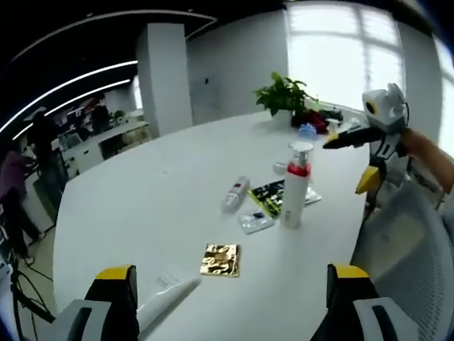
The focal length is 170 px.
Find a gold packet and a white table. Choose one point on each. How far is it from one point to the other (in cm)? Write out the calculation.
Gold packet: at (221, 259), depth ≈ 27.6 cm
White table: at (155, 198), depth ≈ 44.7 cm
Gap in the image plane ≈ 21.8 cm
Depth gap = 44.7 - 27.6 = 17.1 cm
Total distance = sqrt(gap in the image plane^2 + depth gap^2) = sqrt(21.8^2 + 17.1^2) = 27.7 cm
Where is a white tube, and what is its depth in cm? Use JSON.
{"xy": [164, 295], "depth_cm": 20.4}
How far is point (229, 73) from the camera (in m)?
2.29
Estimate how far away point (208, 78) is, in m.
2.58
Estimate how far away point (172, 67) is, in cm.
201.3
